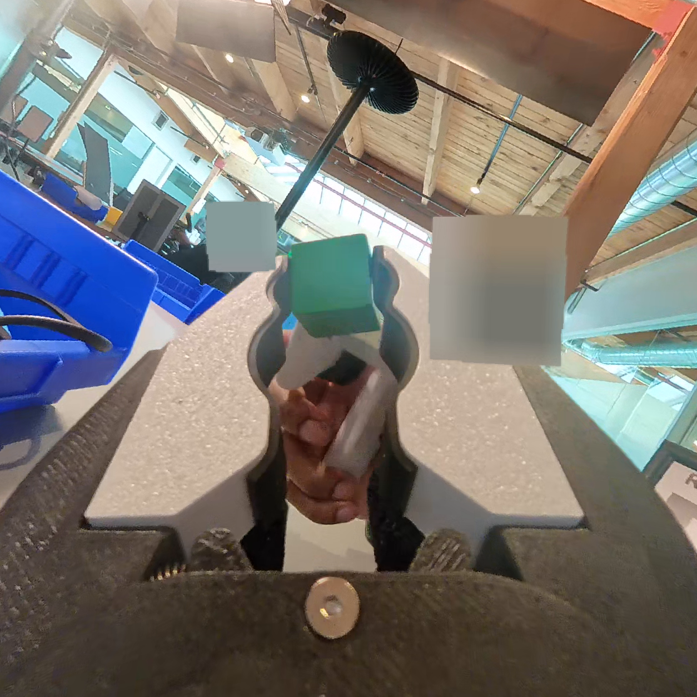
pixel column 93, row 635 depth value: 5.0 centimetres
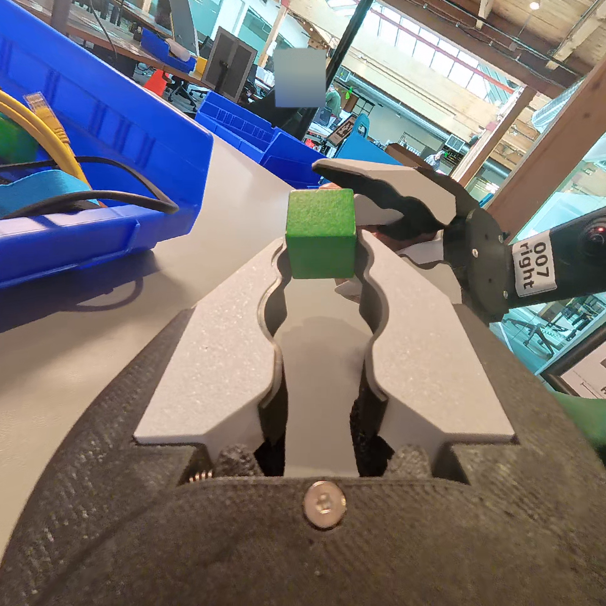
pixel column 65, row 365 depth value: 17.5 centimetres
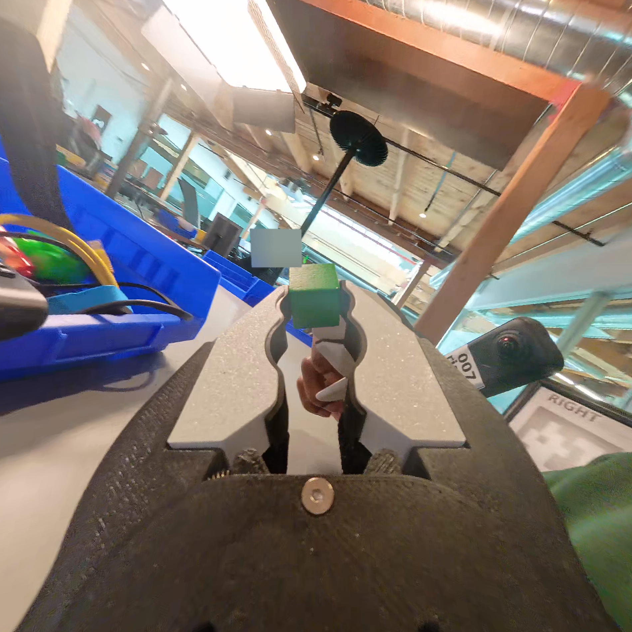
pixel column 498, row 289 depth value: 490.6 centimetres
